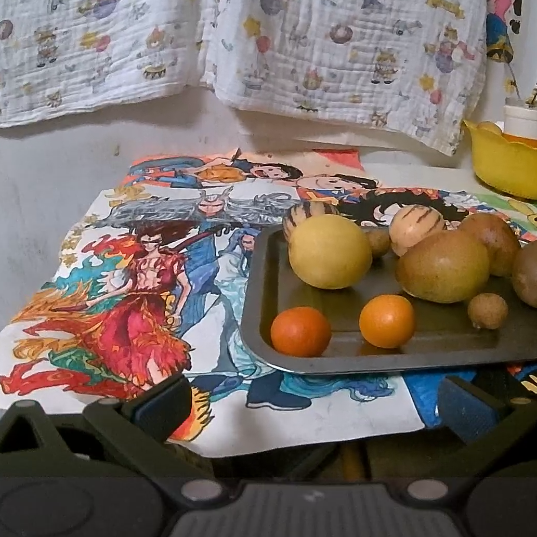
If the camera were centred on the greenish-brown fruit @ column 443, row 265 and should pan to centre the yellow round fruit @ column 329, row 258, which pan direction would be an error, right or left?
Right.
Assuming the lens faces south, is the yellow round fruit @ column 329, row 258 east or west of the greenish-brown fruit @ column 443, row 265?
East.
